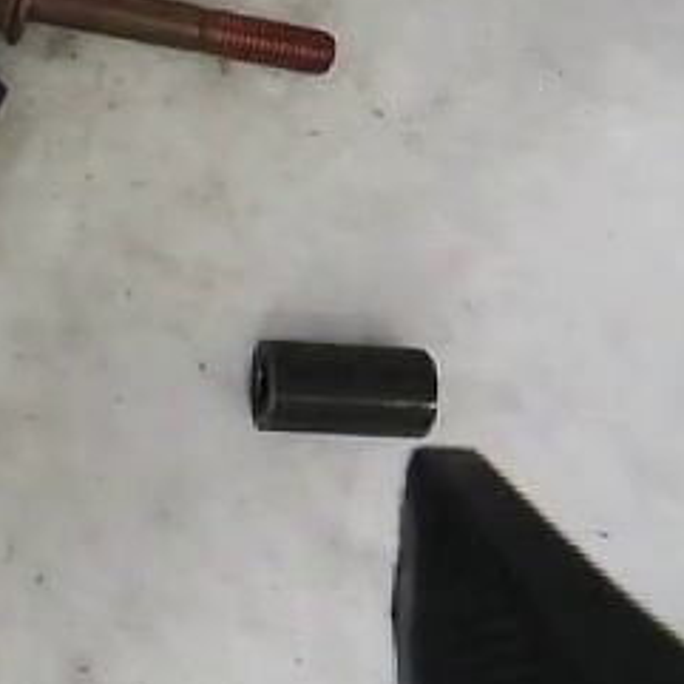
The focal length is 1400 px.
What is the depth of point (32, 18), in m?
0.275
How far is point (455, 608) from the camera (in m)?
0.102
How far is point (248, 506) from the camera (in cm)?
27.5
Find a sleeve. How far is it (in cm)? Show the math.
Location: (342, 381)
Edge pixels: (250, 384), (434, 394)
Apparent size = √((434 - 250)² + (394 - 384)²) = 184 px
Actual size ≈ 3.5 cm
Depth = focal length × actual size / apparent size = 1400 × 3.5 / 184 = 26.6 cm
